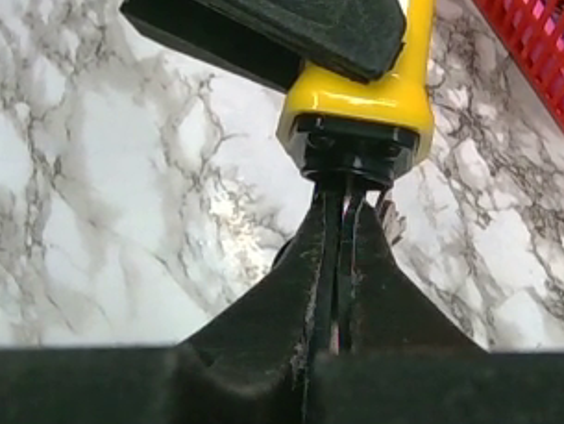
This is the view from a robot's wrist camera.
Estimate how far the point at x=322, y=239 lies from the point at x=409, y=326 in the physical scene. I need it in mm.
The distance is about 40 millimetres.
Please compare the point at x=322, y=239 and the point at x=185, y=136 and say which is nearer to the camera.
The point at x=322, y=239 sits closer.
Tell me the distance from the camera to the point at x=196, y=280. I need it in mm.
476 millimetres or so.
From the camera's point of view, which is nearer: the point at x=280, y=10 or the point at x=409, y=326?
The closer one is the point at x=409, y=326.
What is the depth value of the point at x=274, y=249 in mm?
About 484 millimetres.
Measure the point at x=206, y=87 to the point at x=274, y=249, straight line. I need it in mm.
I get 133 millimetres.
